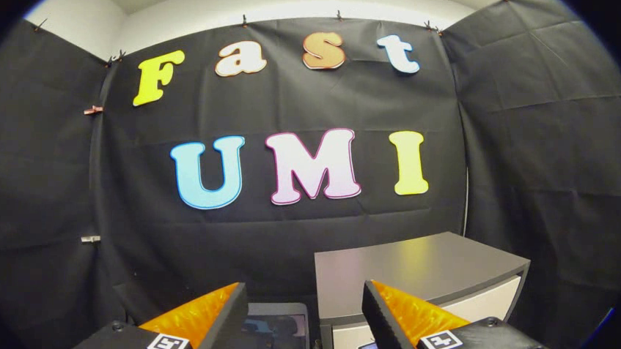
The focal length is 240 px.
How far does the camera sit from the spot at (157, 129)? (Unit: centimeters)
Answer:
49 cm
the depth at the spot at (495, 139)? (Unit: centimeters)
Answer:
54 cm
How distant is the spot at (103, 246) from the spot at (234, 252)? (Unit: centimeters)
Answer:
38 cm
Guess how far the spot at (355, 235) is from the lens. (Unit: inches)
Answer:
19 in
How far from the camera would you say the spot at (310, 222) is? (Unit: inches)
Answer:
19 in
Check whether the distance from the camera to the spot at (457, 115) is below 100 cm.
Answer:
yep
